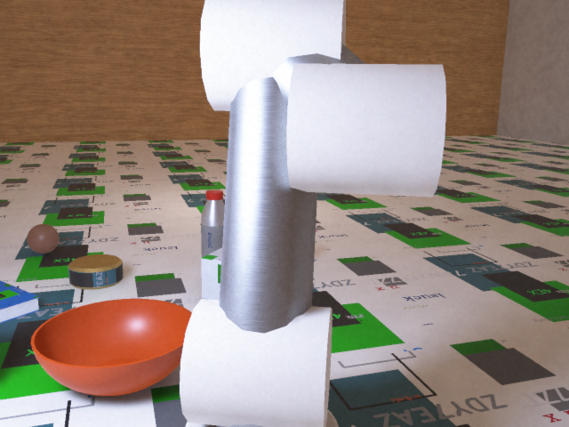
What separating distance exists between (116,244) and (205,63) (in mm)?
767

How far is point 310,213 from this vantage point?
1.466 ft

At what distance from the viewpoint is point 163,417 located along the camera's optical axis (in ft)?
1.77

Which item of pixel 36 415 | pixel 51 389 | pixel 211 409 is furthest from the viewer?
pixel 51 389

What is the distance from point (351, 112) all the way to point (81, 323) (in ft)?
1.46

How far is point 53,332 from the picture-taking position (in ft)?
2.04

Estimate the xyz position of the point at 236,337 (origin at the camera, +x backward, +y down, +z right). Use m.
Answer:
(-0.421, 0.095, -0.037)

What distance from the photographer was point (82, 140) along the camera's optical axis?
311.8cm

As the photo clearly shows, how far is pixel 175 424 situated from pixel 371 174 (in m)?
0.32

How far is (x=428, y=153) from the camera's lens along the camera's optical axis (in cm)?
38.5

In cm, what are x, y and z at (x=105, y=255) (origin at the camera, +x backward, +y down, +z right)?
(-93.4, 7.2, -30.6)

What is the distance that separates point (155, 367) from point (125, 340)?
142 mm

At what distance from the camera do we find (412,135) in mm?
382

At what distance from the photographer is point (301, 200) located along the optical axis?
438 mm

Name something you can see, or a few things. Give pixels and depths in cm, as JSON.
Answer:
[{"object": "bowl", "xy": [112, 345], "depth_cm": 66.3}]

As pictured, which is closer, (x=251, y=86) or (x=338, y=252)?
(x=251, y=86)

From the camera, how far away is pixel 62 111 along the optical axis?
305.4 cm

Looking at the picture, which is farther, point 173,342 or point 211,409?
point 173,342
